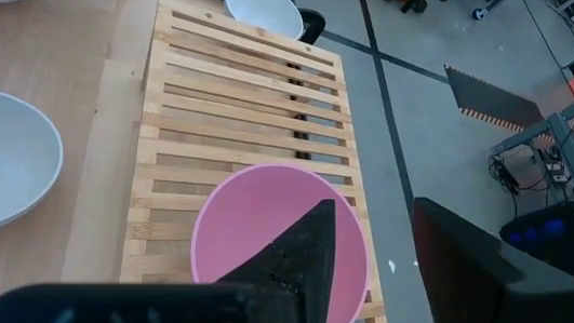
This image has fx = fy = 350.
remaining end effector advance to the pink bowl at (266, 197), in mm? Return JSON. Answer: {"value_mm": 176}
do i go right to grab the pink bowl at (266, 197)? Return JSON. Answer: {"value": false}
